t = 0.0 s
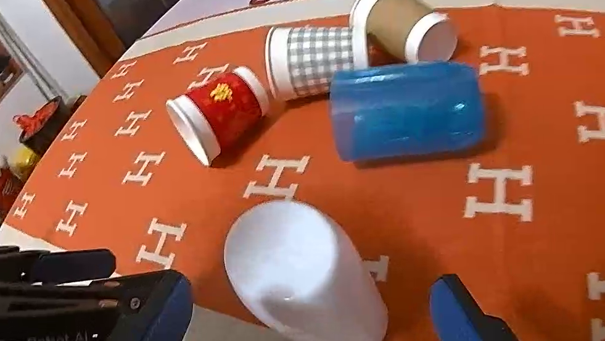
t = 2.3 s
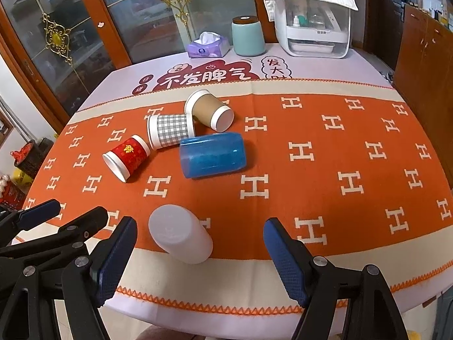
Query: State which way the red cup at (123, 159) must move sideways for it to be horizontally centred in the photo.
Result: right
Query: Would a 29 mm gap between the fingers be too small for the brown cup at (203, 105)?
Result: yes
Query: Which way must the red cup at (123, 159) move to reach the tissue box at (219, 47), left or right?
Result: right
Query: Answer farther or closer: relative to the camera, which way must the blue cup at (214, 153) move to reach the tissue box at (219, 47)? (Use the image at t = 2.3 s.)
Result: farther
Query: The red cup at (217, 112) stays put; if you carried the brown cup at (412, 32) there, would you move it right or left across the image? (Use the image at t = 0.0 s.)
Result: left
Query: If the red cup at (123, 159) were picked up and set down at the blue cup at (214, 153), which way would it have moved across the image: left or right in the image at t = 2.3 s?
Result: right
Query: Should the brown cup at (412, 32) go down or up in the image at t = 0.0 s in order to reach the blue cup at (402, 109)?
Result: down
